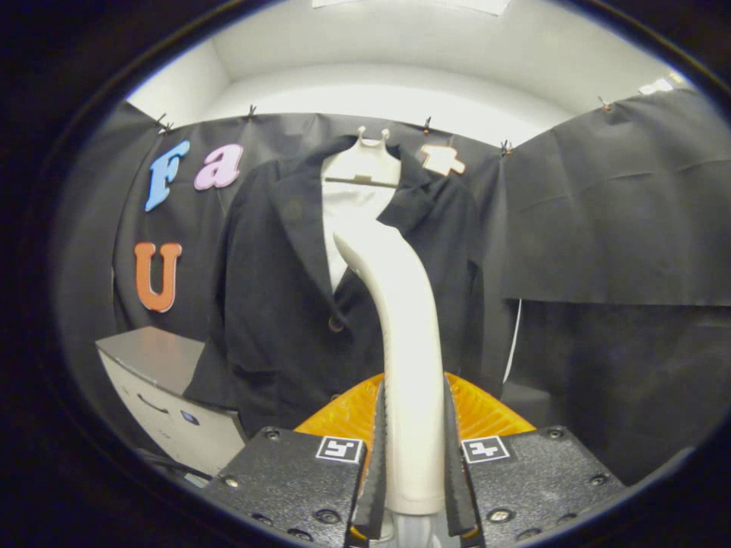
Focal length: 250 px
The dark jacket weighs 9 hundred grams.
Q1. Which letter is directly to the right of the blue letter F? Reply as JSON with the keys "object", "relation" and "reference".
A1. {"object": "pink letter a", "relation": "right of", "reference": "blue letter F"}

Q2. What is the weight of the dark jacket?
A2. The dark jacket weighs 9 hundred grams.

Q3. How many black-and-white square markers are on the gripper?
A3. There are two black-and-white square markers on the gripper.

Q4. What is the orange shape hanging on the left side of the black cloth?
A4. It is an orange letter U.

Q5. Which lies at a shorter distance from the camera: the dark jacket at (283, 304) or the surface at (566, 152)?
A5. the dark jacket at (283, 304)

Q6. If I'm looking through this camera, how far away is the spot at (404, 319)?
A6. 4.7 inches

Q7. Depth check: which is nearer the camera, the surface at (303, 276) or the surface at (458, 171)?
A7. the surface at (303, 276)

